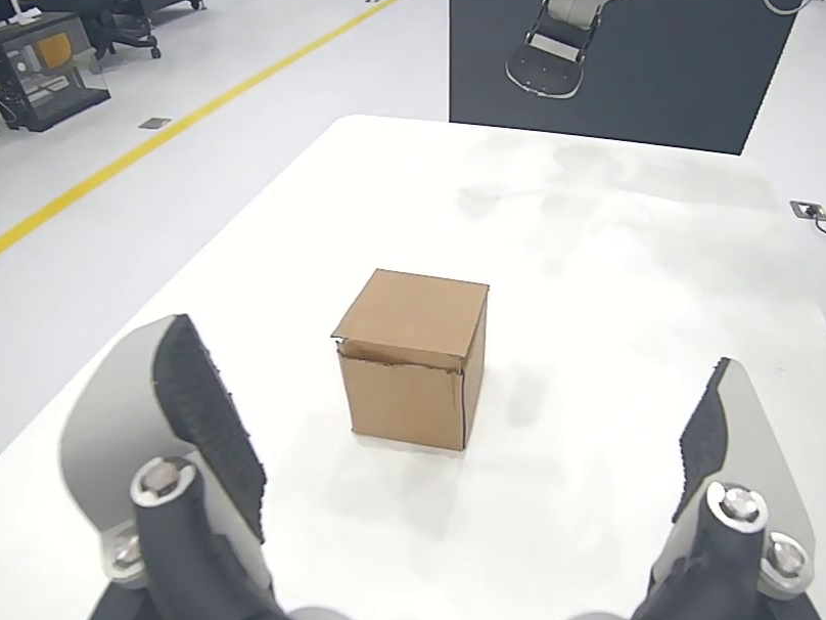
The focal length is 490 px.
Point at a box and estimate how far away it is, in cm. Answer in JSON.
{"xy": [410, 341], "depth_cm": 28.0}
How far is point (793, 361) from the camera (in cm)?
38.7
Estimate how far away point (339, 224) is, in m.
0.527
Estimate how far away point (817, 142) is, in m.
2.395
